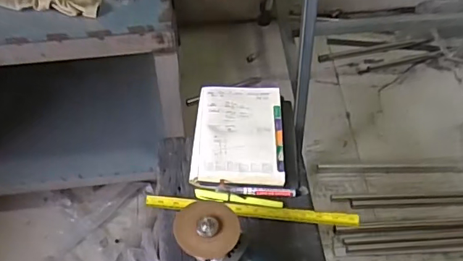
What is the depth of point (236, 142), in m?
0.782
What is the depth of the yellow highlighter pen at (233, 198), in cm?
74.6
